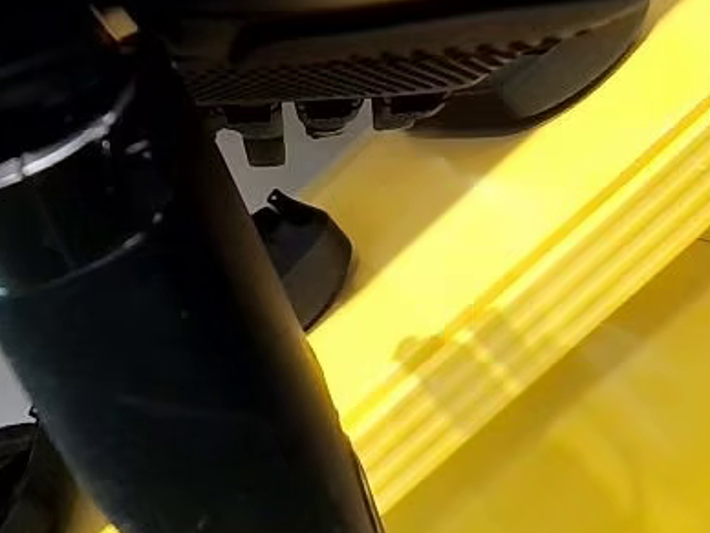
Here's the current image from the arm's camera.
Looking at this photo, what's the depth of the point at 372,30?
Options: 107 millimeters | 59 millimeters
59 millimeters
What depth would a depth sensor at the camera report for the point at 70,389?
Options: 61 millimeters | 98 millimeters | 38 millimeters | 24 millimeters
61 millimeters
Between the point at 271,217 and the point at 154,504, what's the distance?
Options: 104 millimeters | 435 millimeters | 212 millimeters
435 millimeters
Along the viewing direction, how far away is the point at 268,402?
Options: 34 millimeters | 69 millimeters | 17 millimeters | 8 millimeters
69 millimeters
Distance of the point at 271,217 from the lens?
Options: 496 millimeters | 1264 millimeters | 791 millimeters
496 millimeters
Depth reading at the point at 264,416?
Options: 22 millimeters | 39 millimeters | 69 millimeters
69 millimeters
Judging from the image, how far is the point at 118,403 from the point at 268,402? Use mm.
18 millimeters
